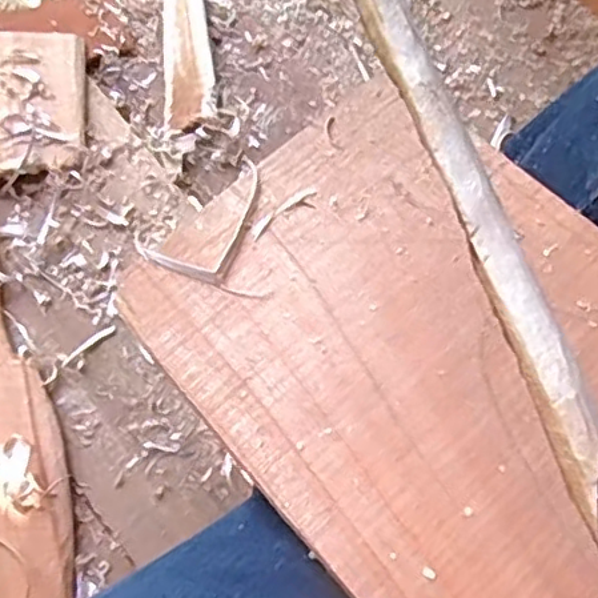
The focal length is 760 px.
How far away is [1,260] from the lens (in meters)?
0.528

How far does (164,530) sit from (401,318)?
24.9 cm

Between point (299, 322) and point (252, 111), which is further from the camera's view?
point (252, 111)

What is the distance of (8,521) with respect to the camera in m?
0.487

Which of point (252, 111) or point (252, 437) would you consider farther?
point (252, 111)

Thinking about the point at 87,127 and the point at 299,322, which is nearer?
the point at 299,322

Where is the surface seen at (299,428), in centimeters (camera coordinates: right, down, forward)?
(0.0, 5.6, 33.5)

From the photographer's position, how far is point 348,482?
324 mm

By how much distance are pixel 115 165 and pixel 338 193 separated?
230 mm

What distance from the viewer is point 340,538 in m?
0.315

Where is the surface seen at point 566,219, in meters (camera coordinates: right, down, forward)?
(0.130, -0.039, 0.370)

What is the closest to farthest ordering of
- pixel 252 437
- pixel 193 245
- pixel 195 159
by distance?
pixel 252 437 < pixel 193 245 < pixel 195 159

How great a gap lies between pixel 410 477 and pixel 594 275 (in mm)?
131

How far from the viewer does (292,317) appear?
35.7 cm

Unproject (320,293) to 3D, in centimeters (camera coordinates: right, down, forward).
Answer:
(1.0, -0.3, 36.1)

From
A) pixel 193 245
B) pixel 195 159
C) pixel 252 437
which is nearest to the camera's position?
pixel 252 437

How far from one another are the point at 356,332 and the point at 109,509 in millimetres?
249

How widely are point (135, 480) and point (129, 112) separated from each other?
10.41 inches

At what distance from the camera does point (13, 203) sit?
1.785 feet

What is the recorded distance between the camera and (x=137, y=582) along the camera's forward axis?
1.070 feet

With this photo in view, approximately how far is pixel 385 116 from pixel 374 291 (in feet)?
0.340

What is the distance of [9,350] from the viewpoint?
1.669 feet

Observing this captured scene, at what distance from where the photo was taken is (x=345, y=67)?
0.570 metres
